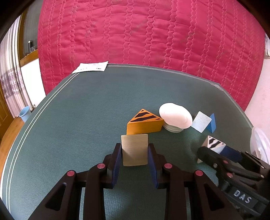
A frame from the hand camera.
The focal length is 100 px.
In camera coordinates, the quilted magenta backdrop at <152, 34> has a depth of 35.2 cm.
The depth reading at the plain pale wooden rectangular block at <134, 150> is 11.3 cm.
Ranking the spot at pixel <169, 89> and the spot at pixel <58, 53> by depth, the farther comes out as the spot at pixel <58, 53>.
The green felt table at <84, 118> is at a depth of 18.3 cm.
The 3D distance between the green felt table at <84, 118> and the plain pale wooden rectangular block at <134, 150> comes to 12.5 cm.
